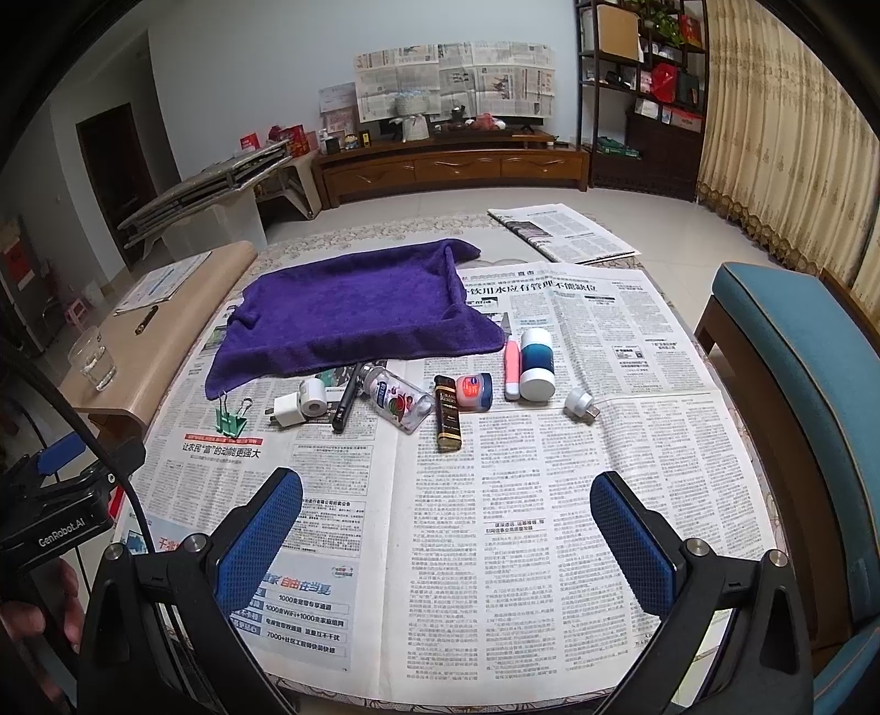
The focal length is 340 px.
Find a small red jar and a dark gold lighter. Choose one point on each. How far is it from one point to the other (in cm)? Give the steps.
Small red jar: pixel (472, 392), depth ~ 33.0 cm
Dark gold lighter: pixel (447, 421), depth ~ 31.7 cm
Offset in the image plane ~ 3.6 cm
Depth offset = 33.0 - 31.7 = 1.3 cm
Straight-line distance = sqrt(offset in the image plane**2 + depth offset**2) = sqrt(3.6**2 + 1.3**2) = 3.8 cm
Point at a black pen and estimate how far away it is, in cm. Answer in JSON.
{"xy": [346, 404], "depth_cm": 33.7}
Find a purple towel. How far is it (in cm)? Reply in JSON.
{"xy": [352, 307], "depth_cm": 46.7}
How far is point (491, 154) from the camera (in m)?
1.827
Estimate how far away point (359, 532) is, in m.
0.261
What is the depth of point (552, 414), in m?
0.326
